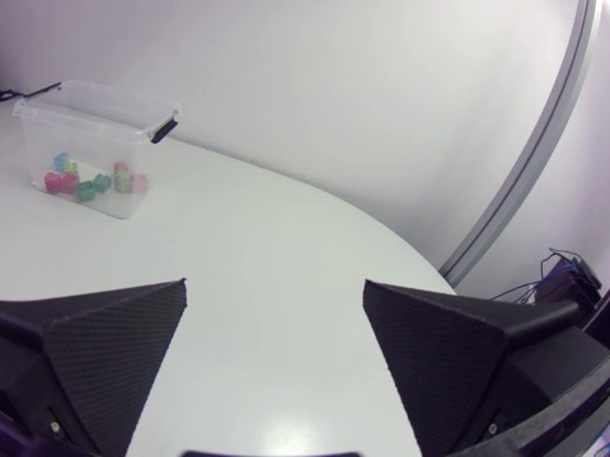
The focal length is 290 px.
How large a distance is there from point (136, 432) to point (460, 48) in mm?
968

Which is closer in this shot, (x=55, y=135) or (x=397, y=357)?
(x=397, y=357)

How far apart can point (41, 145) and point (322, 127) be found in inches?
25.35

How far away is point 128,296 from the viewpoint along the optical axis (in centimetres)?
6.5

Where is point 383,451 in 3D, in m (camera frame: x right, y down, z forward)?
(0.113, 0.301, 0.294)

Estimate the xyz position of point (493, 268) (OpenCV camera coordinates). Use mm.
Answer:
(755, 167, 969)

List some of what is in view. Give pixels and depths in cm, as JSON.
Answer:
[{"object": "container", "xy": [74, 127], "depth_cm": 29.3}, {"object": "bricks", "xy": [92, 182], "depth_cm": 37.3}]

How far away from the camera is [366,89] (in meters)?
0.655

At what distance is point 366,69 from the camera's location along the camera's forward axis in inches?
24.59

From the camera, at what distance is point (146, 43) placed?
1.842 feet

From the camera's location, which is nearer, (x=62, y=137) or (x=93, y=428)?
(x=93, y=428)

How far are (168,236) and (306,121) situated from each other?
0.459m

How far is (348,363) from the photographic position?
0.397 m

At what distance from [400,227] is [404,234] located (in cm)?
3.1

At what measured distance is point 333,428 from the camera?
30.6cm

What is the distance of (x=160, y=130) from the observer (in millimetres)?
384

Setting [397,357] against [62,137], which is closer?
[397,357]

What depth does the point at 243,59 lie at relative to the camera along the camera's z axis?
61.1 centimetres
